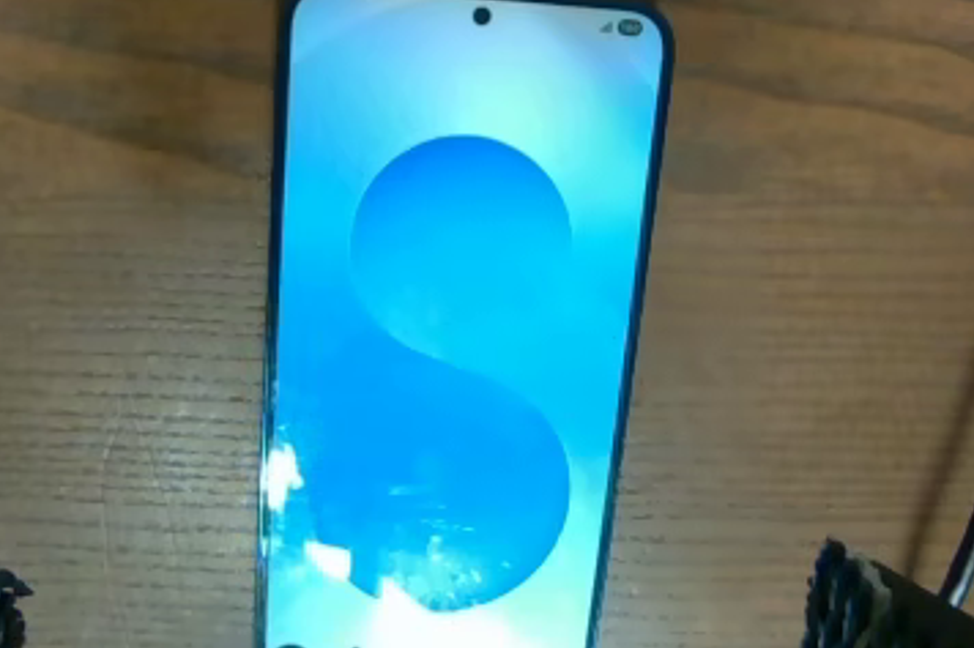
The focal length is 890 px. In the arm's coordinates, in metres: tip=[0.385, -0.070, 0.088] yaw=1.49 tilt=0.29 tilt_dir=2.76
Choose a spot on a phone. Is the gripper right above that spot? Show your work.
Phone: at (469, 99)
Where the gripper would land: (375, 382)
Error right in the image ≈ 0.017 m
Error up in the image ≈ 0.056 m
Image right, in the arm's axes = (cos(yaw), sin(yaw)) = (cos(1.49), sin(1.49)) = (0.081, 0.997)
Image up, in the arm's axes = (-sin(yaw), cos(yaw)) = (-0.997, 0.081)
Move = error right × image right + error up × image up = 0.017 × (0.081, 0.997) + 0.056 × (-0.997, 0.081) = (-0.054, 0.021) m
New position = tip + move = (0.385, -0.070) + (-0.054, 0.021) = (0.331, -0.049) m
Distance to move = √((-0.054)² + 0.021²) = 0.058 m
Lined up (within 0.02 m)? 0.058 ≥ 0.02, so no
